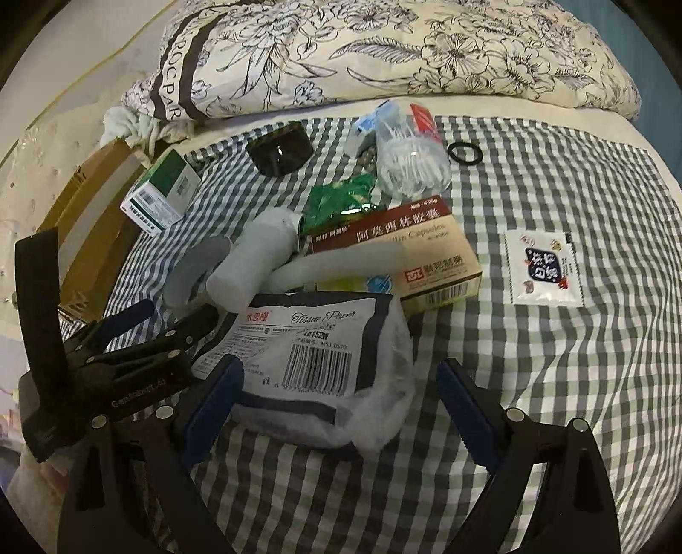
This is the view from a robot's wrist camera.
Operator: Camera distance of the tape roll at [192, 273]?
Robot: That's 23.2 cm.
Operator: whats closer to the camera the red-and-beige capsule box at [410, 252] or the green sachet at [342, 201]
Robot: The closer one is the red-and-beige capsule box.
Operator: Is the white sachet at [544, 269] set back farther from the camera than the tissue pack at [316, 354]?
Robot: Yes.
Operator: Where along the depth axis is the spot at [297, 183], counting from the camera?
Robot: Its depth is about 27.7 cm.
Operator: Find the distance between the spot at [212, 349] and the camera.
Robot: 13.9 cm from the camera.
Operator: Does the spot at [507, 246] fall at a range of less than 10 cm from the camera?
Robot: No.
